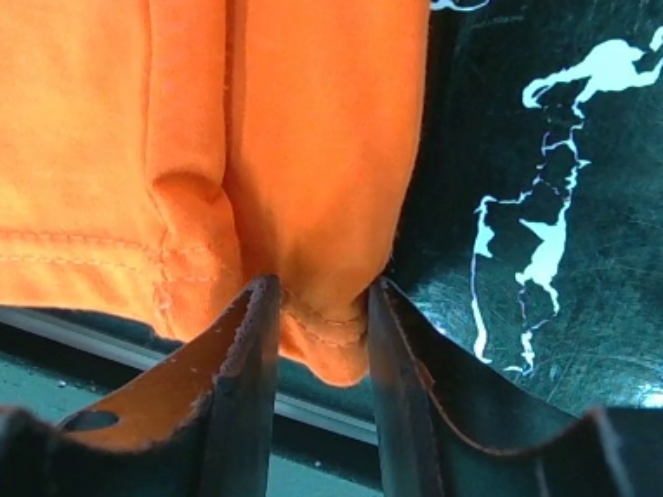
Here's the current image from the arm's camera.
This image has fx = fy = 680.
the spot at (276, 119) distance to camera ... 5.1 inches
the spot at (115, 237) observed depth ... 5.8 inches
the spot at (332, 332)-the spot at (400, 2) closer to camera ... the spot at (400, 2)
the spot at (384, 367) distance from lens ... 4.6 inches
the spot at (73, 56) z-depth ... 5.1 inches
